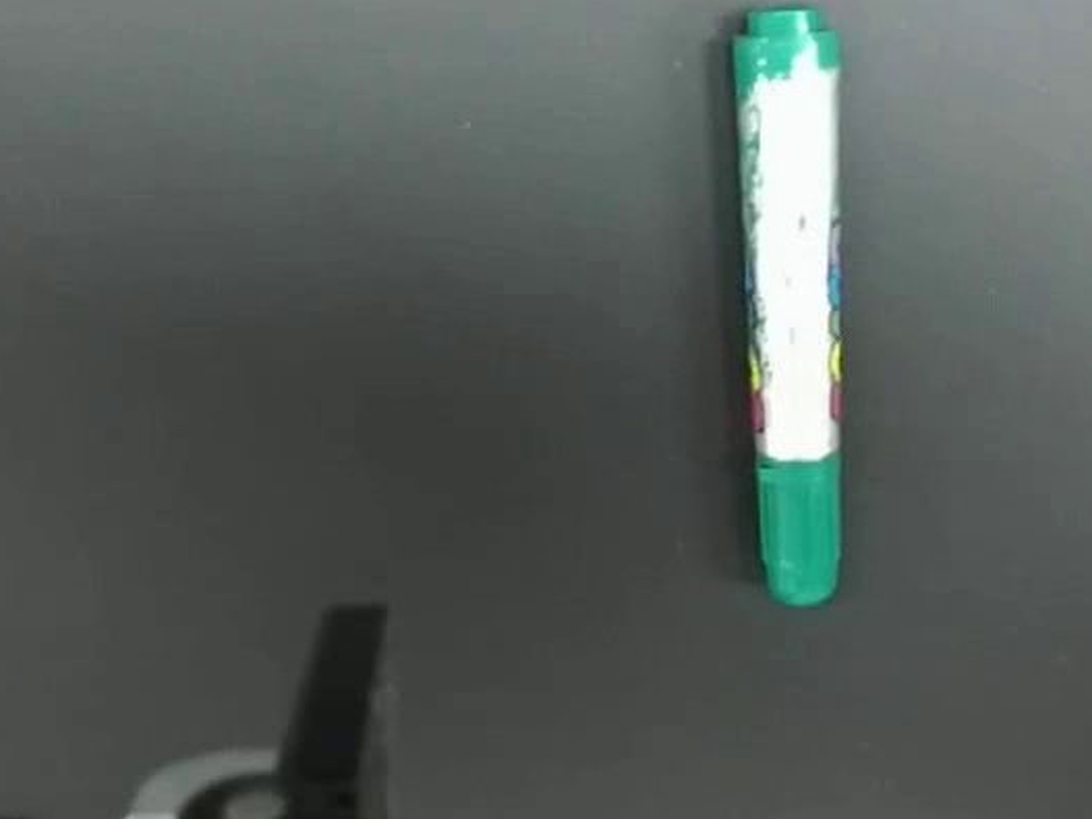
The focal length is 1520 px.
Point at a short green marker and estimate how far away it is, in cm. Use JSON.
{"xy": [782, 48], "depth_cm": 28.0}
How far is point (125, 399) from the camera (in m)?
0.318
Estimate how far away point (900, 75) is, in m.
0.300
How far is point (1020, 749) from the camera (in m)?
0.345
